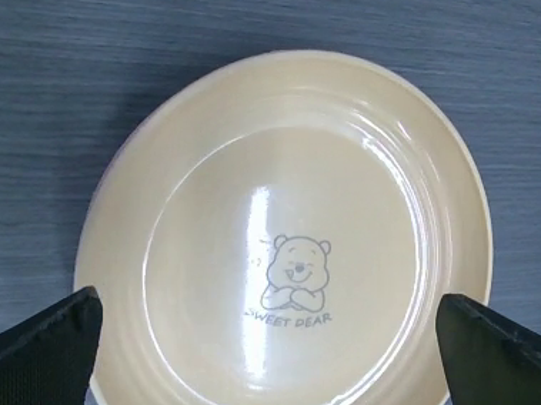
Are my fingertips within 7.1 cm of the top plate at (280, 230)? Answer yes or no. no
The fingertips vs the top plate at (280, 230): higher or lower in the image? lower
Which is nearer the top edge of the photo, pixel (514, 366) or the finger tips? the finger tips
